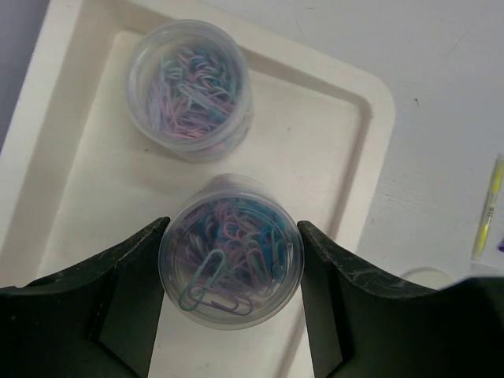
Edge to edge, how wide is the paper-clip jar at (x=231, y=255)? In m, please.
Approximately 0.058 m.
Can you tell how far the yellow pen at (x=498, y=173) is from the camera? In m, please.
Around 0.431 m.
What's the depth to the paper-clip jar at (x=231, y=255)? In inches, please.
Around 4.9 in.
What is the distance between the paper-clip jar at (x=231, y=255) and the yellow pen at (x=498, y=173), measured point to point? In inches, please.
18.8 in
